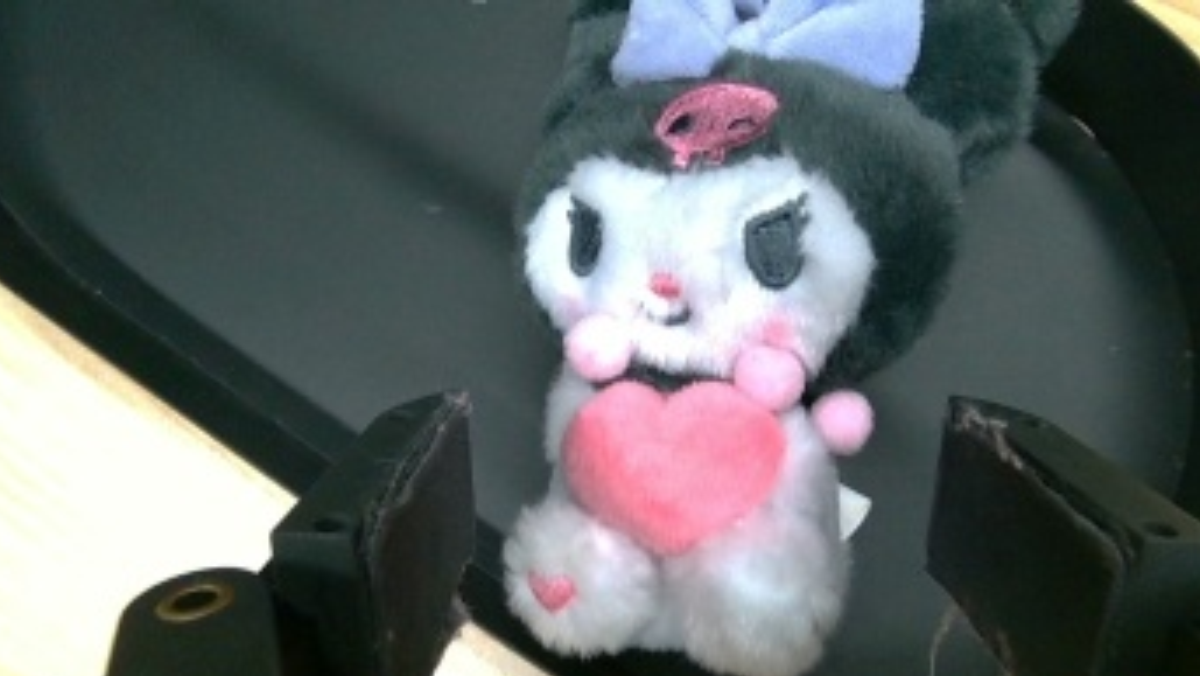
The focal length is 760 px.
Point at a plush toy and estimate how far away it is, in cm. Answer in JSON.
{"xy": [771, 138], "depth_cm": 10.8}
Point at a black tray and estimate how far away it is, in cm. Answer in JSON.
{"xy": [250, 159], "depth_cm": 16.6}
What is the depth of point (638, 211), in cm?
11.5
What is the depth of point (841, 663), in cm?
15.3
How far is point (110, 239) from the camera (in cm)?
16.6
